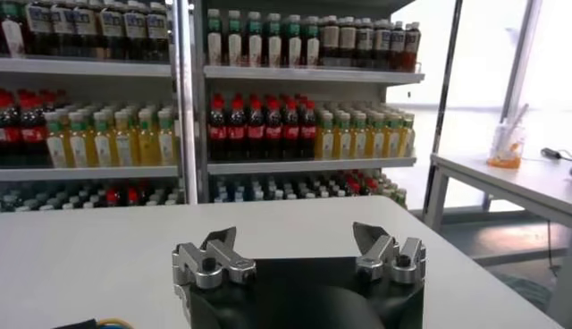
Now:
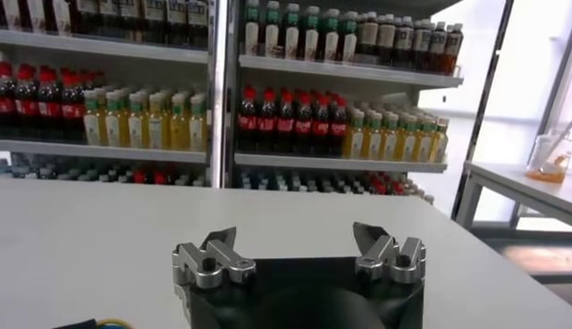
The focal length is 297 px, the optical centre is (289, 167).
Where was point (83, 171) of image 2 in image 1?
[52, 194]
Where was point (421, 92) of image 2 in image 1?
[387, 89]
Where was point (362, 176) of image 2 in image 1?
[337, 175]
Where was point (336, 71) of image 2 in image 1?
[302, 76]
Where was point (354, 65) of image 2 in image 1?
[319, 68]
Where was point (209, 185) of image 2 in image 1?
[184, 199]
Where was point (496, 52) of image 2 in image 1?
[451, 47]
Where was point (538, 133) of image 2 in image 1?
[501, 118]
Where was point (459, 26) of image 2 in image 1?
[416, 24]
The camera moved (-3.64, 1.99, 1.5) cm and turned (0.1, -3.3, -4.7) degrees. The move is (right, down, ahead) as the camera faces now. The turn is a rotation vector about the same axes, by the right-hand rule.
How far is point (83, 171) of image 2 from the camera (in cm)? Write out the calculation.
In image 1: (52, 194)
Lens distortion: small
Corrected for the turn = (52, 194) rotated by (-0.1, 3.3, 4.7) degrees = (77, 175)
Parallax in x = 77 − 83 = -6 px, too small to triangulate
Depth ≈ 122.8 cm
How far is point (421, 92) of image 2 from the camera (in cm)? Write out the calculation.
In image 1: (387, 89)
Lens distortion: small
Corrected for the turn = (387, 89) rotated by (-0.1, 3.3, 4.7) degrees = (413, 97)
Parallax in x = 413 − 421 = -8 px, too small to triangulate
Depth ≈ 152.9 cm
